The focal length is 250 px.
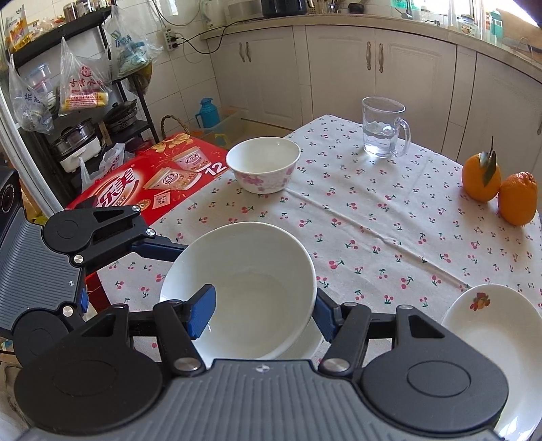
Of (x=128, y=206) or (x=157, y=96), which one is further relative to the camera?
(x=157, y=96)

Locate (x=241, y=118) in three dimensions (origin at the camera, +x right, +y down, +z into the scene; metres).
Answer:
(-0.153, -0.834, 1.715)

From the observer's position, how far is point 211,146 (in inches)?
22.81

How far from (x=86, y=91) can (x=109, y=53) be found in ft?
0.70

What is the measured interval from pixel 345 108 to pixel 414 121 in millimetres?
375

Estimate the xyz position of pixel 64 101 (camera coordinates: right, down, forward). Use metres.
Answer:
(-0.882, -0.586, 0.745)

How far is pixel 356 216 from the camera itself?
1.074 ft

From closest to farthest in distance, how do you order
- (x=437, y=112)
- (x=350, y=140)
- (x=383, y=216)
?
(x=383, y=216), (x=350, y=140), (x=437, y=112)

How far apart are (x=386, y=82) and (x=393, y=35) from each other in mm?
239

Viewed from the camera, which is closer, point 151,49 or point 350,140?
point 350,140

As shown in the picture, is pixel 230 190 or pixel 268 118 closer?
pixel 230 190

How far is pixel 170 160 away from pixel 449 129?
1106 mm

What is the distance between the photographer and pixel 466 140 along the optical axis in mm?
771

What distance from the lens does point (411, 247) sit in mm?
278

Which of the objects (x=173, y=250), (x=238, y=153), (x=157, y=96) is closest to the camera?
(x=173, y=250)

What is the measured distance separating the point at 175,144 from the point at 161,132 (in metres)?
1.16

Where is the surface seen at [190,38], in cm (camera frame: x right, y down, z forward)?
(-48.8, -133.0, 129.8)

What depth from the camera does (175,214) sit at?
1.245ft

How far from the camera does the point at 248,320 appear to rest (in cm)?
16.5

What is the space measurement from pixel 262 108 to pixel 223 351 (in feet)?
5.55

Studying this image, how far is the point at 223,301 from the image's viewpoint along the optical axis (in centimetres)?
17.5

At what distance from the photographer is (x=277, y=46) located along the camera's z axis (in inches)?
44.75

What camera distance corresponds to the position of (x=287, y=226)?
329 millimetres
